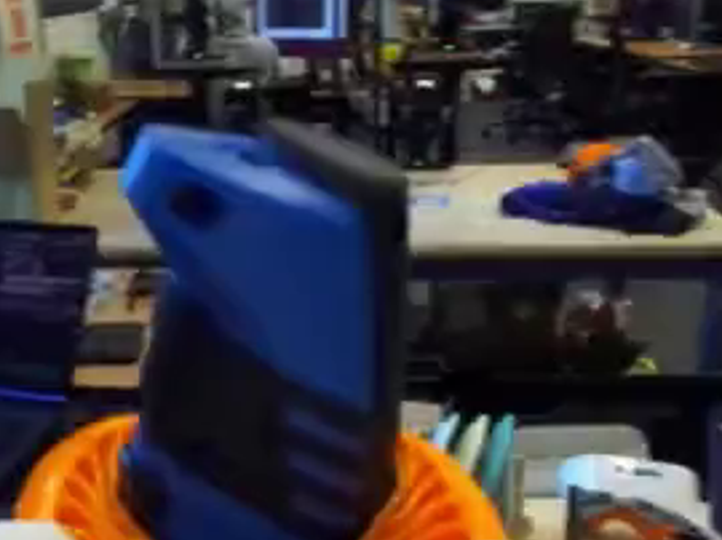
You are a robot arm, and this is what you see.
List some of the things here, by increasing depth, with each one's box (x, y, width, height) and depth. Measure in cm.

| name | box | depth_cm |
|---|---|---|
| dark blue cloth | [500, 182, 198, 53] | 250.6 |
| black office chair | [500, 3, 80, 141] | 570.7 |

